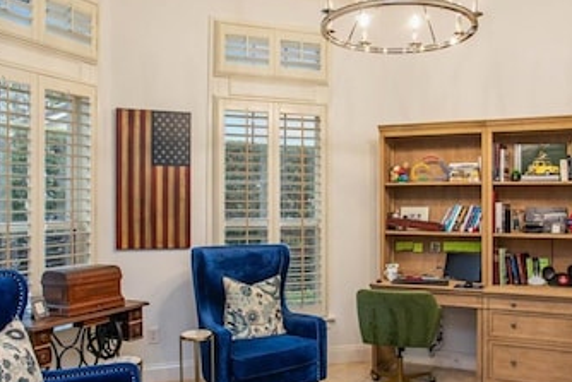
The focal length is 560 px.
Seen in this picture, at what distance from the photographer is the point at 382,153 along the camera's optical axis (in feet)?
15.2

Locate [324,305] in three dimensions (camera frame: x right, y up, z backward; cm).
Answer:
(34, -100, -483)

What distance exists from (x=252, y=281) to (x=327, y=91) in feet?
5.92

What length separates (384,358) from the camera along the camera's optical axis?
4.68 meters

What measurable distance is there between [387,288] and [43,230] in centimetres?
250

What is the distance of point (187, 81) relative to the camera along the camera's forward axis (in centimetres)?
468

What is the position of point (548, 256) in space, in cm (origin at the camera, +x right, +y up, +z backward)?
(209, -52, -427)

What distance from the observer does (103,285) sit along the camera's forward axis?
380cm

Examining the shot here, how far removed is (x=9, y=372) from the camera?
2.43m

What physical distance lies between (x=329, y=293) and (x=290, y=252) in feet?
1.88

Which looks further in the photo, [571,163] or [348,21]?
[348,21]

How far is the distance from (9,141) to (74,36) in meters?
0.95

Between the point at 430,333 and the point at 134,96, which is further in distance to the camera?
the point at 134,96

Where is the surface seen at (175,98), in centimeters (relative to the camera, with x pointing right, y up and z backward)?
(-86, 73, -466)

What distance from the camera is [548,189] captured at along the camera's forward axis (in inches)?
169

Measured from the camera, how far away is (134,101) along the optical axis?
458cm

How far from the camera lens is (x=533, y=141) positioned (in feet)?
14.3

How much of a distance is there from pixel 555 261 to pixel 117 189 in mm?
3459

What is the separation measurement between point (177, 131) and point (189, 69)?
51 centimetres

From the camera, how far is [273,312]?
4.09 m

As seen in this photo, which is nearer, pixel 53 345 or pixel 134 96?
pixel 53 345
